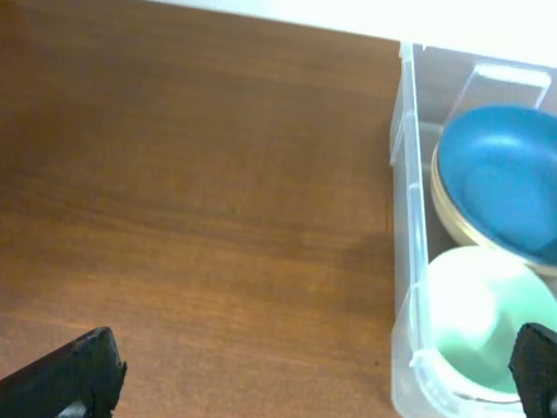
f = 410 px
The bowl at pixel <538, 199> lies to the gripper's right.
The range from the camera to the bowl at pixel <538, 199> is forty-five centimetres.
